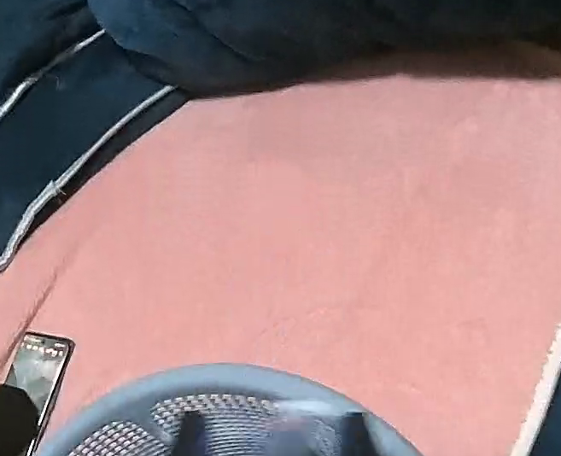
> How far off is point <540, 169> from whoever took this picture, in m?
roughly 0.312 m
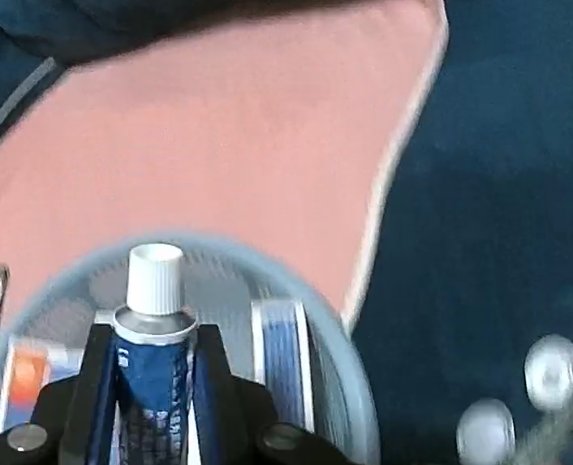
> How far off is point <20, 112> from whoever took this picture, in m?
roughly 0.552 m
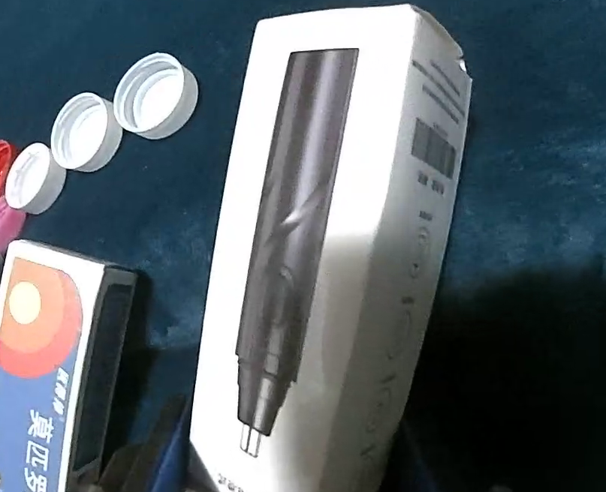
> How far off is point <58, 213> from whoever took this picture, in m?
roughly 0.174 m
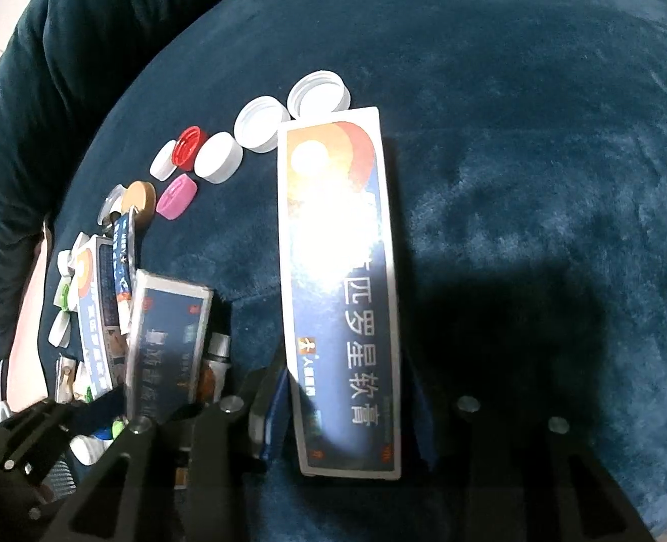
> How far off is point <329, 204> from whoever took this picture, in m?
roughly 0.098 m
